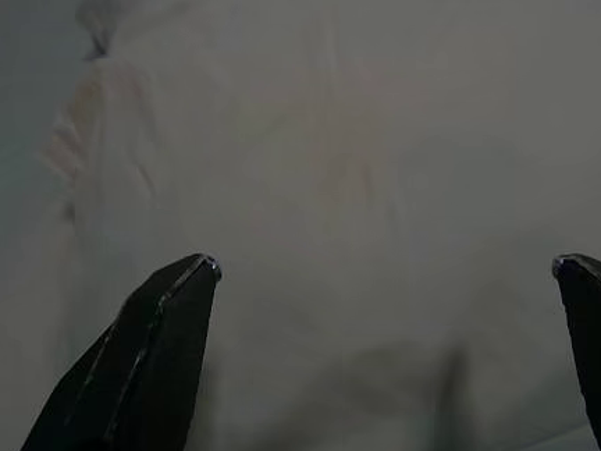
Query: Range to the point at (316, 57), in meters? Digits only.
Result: 0.242
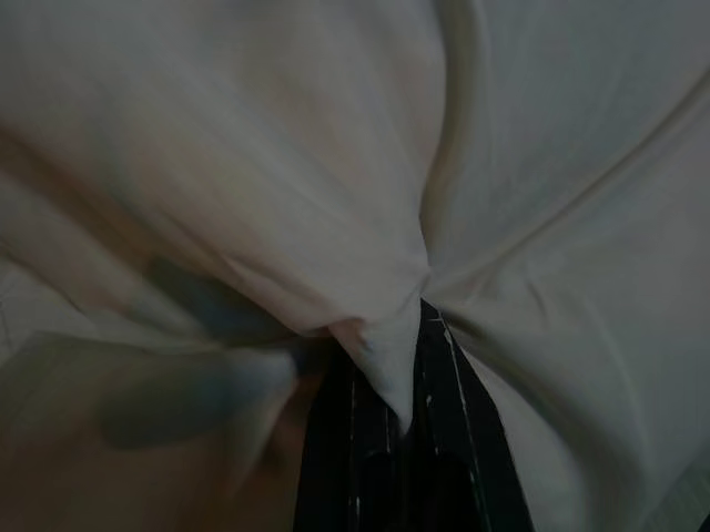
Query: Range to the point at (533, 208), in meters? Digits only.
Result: 0.101
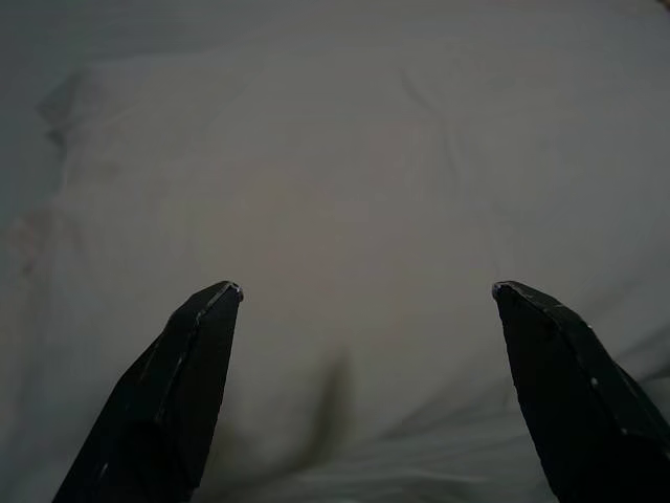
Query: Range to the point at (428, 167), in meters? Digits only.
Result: 0.338
